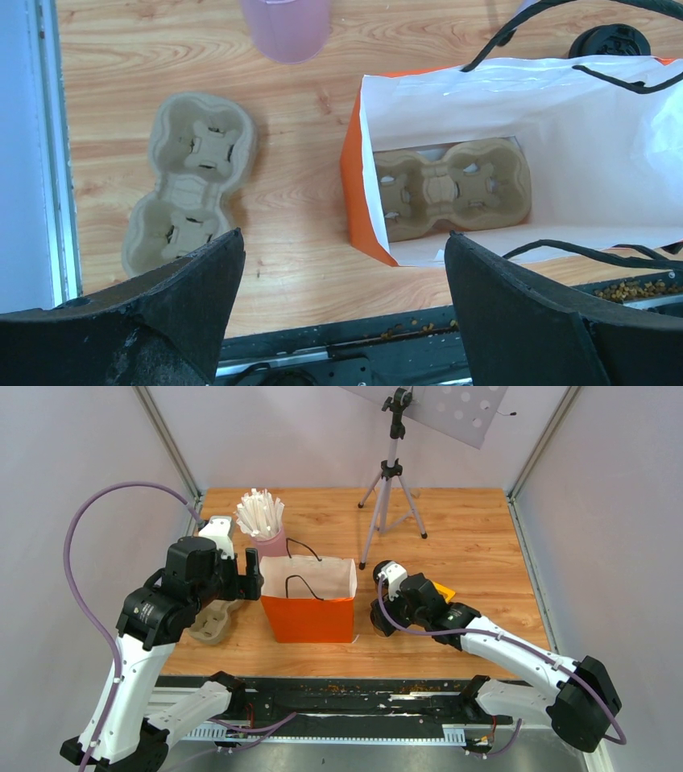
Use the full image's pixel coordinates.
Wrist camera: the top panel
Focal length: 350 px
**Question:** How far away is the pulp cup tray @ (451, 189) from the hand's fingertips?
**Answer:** 29.3 centimetres.

